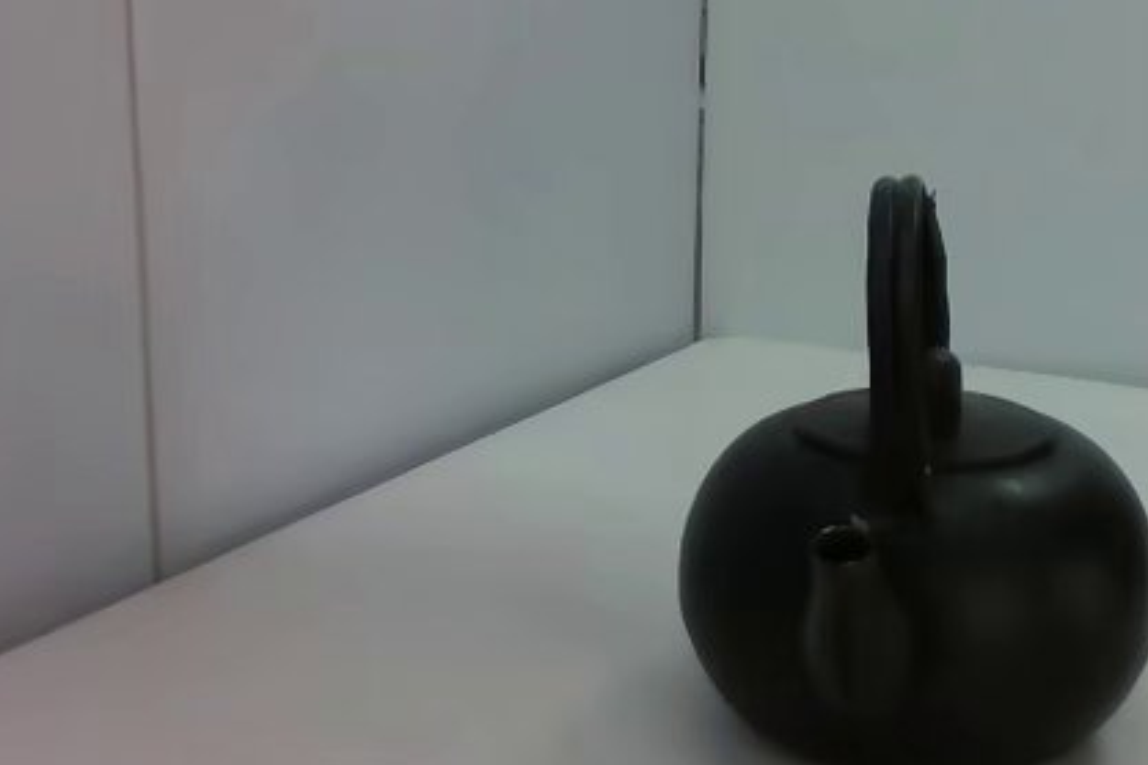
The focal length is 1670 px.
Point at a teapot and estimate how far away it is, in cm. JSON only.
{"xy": [920, 584], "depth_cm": 41.0}
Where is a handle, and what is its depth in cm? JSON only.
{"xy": [909, 268], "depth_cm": 41.8}
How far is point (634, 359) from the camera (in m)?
0.899
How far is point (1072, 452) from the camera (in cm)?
44.7
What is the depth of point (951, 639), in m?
0.408
